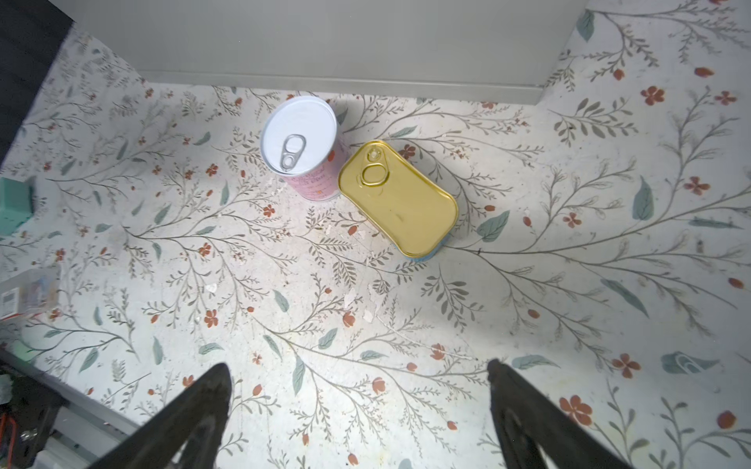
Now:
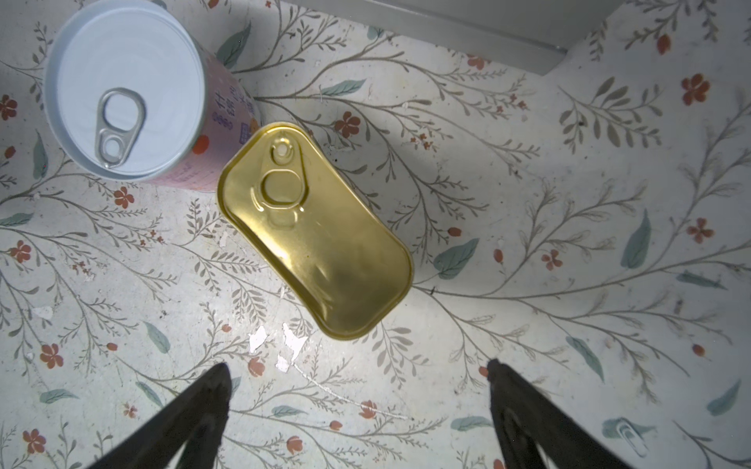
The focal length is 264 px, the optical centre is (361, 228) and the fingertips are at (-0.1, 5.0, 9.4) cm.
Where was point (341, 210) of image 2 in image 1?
[409, 182]
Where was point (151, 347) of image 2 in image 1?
[276, 308]
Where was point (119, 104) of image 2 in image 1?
[293, 141]
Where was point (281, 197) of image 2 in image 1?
[373, 179]
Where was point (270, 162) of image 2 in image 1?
[367, 161]
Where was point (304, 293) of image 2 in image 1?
[388, 232]
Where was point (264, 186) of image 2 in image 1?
[363, 174]
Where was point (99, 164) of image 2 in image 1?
[280, 170]
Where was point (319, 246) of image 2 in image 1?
[396, 203]
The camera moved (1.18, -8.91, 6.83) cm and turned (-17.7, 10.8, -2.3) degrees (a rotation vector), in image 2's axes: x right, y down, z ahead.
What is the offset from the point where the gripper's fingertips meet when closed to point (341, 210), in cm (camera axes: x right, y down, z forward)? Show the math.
Match in image 1: (409, 182)
Lens distortion: small
With the camera's turn undone = (409, 182) rotated by (17.7, -10.8, 2.3) degrees = (364, 93)
Disparity in y = 93 − 210 = -117 px
Pixels from centre = 93 − 228 = -135 px
Depth = (focal length × move down − pixels from centre × move ahead) / disparity = (264 × (-8.91) − (-135) × 6.83) / (-117) = (-2352.24 − (-922.05)) / (-117) = -1430.19 / (-117) = 12.2 cm
Right of the camera = (x − centre x) × depth / focal length = (341 − 361) × 12.2 / 264 = -0.9 cm
Down from the camera = (y − centre y) × depth / focal length = (210 − 228) × 12.2 / 264 = -0.8 cm
Offset = (right, down, depth) − fingertips = (-0.9, -0.8, 12.2) − (-0.1, 5.0, 9.4) = (-0.8, -5.8, 2.8) cm
Between the fingers? no
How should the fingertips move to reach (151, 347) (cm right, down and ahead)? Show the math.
Match in image 1: (276, 308)
Lens distortion: small
With the camera's turn undone = (276, 308) rotated by (17.7, -10.8, 2.3) degrees = (220, 222)
Disparity in y = 222 − 347 = -125 px
Pixels from centre = 222 − 228 = -6 px
Depth = (focal length × move down − pixels from centre × move ahead) / disparity = (264 × (-8.91) − (-6) × 6.83) / (-125) = (-2352.24 − (-40.98)) / (-125) = -2311.26 / (-125) = 18.5 cm
Right of the camera ≈ -14.7 cm
Down from the camera ≈ 7.8 cm
Offset = (right, down, depth) − fingertips = (-14.7, 7.8, 18.5) − (-0.1, 5.0, 9.4) = (-14.6, 2.8, 9.1) cm
Between the fingers? no
